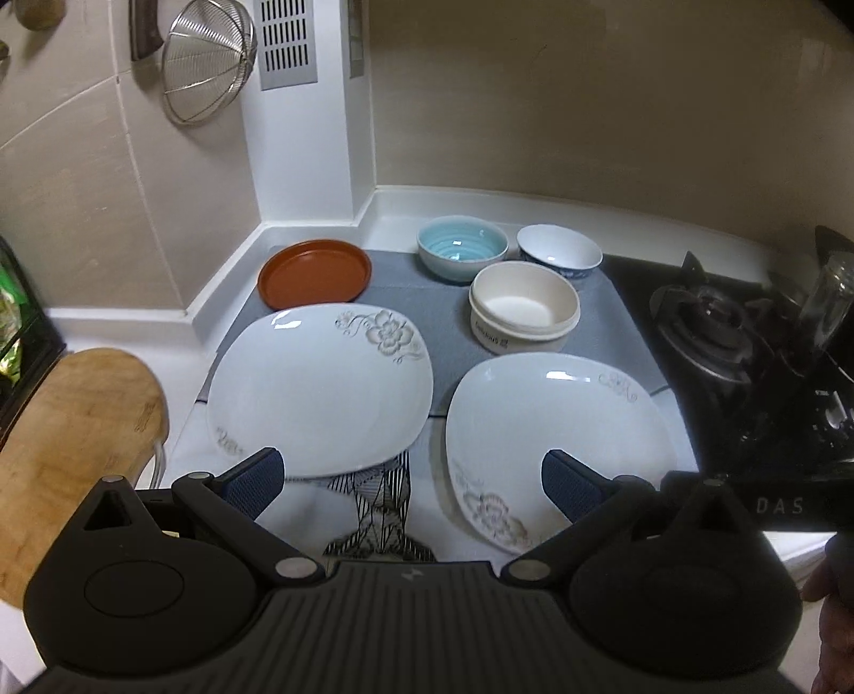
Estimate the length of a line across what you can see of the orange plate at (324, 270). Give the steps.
Physical size ≈ 15.4 cm
Opposite edges: (258, 279), (371, 266)
Size in pixels = √((371 − 258)² + (279 − 266)²) = 114 px
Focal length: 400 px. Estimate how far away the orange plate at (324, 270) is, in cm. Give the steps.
Depth = focal length × physical size ÷ size in pixels = 400 × 15.4 ÷ 114 = 54.0 cm
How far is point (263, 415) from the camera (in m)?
0.353
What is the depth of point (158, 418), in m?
0.338
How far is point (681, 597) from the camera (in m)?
0.044
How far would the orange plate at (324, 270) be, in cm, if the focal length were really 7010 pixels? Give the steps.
Depth = focal length × physical size ÷ size in pixels = 7010 × 15.4 ÷ 114 = 947.0 cm
